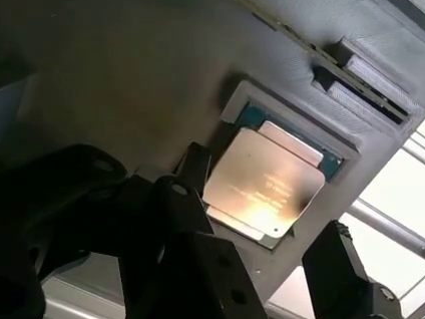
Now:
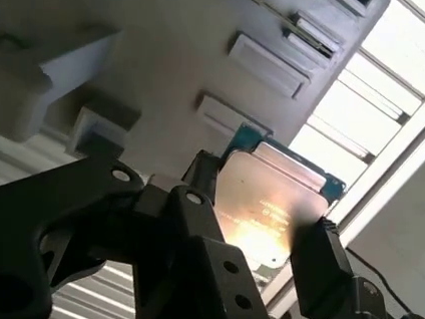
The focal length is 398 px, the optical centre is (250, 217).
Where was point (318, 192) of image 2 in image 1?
moved
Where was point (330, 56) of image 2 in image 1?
[400, 119]
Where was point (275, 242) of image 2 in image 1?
moved
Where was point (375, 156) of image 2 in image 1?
out of view
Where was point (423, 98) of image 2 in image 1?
out of view
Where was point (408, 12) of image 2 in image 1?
out of view
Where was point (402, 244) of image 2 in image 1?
hidden
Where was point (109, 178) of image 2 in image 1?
on the gripper
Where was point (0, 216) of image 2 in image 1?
on the gripper
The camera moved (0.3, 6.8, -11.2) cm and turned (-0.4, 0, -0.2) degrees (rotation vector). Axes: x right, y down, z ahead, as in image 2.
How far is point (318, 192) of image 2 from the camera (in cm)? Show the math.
Same point in image 1: it moved, so can't triangulate
Estimated depth ≈ 13.9 cm
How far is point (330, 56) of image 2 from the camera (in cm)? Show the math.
Same point in image 1: (400, 119)
Lens distortion: small
Without the rotation = (400, 119) rotated by (0.4, 0, 0.2) degrees = (401, 117)
Parallax in x = 401 - 330 = 71 px
Pixels from centre = 401 - 250 = 151 px
Depth = (focal length * move right - pixels from centre * move ahead) / parallax = (398 * 0.3 - 151 * (-11.2)) / 71 = (119.4 - (-1691.2)) / 71 = 1810.6 / 71 = 25.5 cm
